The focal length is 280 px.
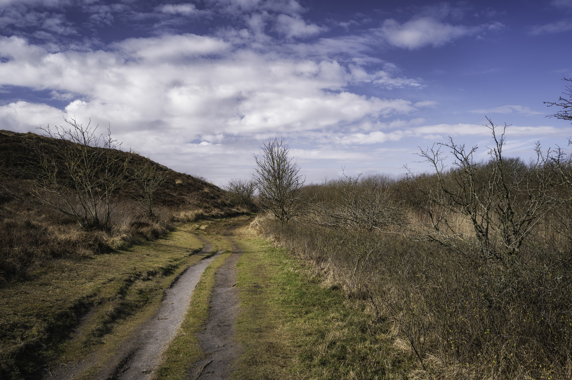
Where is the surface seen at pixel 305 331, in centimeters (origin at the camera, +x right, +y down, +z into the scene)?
(36, 262, 513)

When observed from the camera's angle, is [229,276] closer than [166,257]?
Yes

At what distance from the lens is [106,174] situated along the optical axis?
12.2 metres

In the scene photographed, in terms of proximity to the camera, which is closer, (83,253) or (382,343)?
(382,343)

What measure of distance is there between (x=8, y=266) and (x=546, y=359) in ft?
32.0

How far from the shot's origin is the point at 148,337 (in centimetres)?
502

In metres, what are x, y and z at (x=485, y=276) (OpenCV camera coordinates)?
(3.06, 1.33, 4.28)

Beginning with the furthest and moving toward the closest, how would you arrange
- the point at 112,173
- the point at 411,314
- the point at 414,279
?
the point at 112,173, the point at 414,279, the point at 411,314

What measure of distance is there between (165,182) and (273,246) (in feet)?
77.0

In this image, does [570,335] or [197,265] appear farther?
[197,265]

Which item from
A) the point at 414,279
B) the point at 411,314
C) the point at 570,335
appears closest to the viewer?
the point at 570,335

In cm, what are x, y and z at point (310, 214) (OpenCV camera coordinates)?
(155, 153, 1740)

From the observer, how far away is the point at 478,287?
4360 mm

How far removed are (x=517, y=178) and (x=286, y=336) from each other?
6.45 meters

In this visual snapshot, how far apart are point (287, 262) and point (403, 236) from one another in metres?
4.29

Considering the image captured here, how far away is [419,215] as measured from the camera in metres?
16.4

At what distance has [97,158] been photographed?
497 inches

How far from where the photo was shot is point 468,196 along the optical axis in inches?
516

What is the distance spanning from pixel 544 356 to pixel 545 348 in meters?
0.12

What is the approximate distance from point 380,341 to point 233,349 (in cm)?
244

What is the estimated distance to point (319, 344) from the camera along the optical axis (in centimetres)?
463

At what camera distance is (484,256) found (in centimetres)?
519

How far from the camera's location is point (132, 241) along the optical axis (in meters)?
11.9
